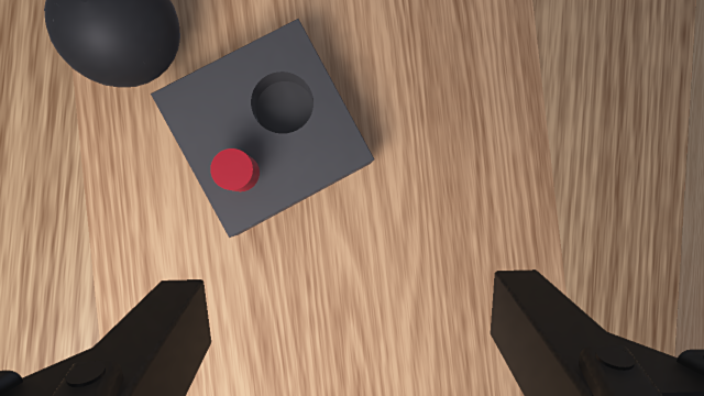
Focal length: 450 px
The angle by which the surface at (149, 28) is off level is 53 deg.
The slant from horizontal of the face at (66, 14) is 22 deg.
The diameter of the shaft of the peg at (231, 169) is 2.2 cm.
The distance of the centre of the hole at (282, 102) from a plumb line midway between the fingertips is 8.7 cm.
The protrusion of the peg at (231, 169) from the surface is 2.4 cm.
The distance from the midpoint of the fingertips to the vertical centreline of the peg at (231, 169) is 6.8 cm.
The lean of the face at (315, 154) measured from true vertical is 90 deg.
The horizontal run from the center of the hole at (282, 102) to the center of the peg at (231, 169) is 4.7 cm.
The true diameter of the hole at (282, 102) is 3.6 cm.
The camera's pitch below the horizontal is 86 deg.
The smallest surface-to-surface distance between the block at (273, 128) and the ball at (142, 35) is 0.7 cm.
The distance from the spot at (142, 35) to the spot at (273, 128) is 8.6 cm.
